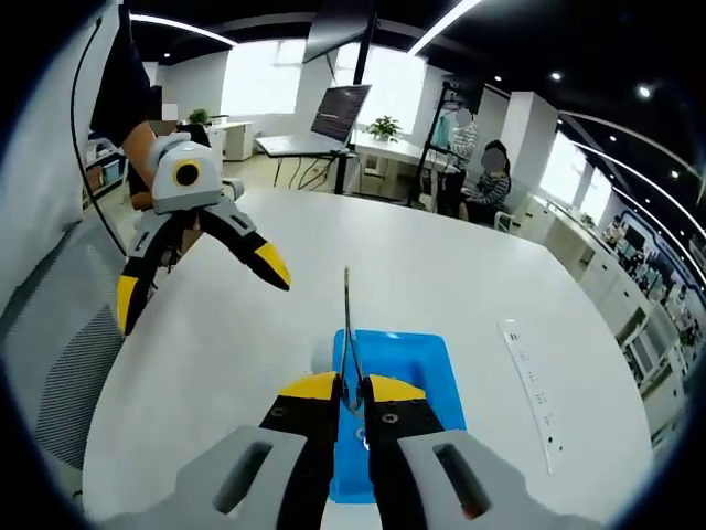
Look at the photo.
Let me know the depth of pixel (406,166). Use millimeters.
2496mm

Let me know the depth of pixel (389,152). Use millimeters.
1903mm

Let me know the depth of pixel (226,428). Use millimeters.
160mm

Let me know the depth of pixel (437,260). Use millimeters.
473mm

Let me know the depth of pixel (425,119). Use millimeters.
3439mm

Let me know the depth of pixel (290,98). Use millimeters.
3340mm

